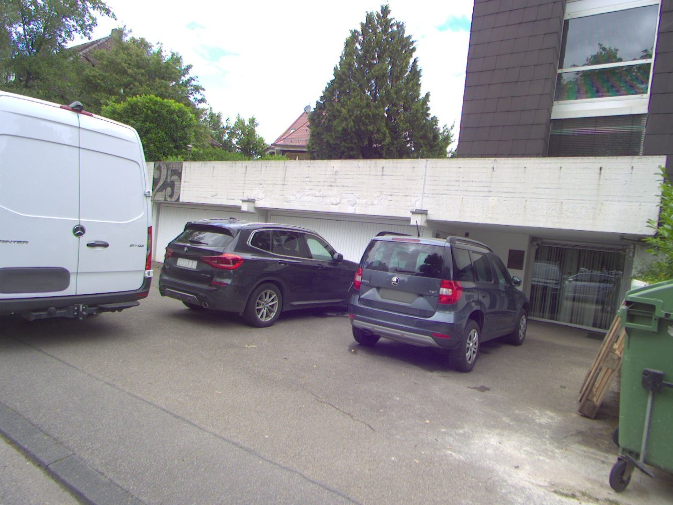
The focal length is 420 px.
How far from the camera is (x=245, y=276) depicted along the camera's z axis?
20.6ft

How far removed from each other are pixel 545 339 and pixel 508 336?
1.60 metres

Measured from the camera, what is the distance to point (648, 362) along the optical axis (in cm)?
256

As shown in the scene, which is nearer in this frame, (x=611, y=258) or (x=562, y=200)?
(x=562, y=200)

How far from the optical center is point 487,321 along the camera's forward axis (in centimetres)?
561

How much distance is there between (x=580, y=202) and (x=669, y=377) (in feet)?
19.2

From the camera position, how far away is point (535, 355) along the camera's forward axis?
6.57m

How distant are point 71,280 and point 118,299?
53 centimetres

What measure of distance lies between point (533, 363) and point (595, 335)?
425cm

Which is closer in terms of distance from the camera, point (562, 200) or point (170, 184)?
point (562, 200)

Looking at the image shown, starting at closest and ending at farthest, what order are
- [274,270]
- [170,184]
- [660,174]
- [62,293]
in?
[660,174] < [62,293] < [274,270] < [170,184]

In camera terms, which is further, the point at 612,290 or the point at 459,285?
the point at 612,290

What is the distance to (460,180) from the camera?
879 centimetres

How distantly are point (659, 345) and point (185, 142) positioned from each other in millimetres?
16350

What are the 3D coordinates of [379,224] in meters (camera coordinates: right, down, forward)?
(1.10, -0.70, 10.58)

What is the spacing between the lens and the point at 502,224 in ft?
27.2

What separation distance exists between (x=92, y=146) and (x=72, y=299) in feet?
5.62

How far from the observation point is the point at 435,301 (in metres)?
4.97

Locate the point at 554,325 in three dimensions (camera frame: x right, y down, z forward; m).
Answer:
(5.37, 1.72, 9.88)

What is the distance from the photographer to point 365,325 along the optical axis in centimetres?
546

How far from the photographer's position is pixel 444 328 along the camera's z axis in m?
4.85

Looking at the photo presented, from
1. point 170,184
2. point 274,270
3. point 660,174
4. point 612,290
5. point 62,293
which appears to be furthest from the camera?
point 170,184

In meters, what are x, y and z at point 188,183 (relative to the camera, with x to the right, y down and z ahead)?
(-4.84, -2.18, 14.03)
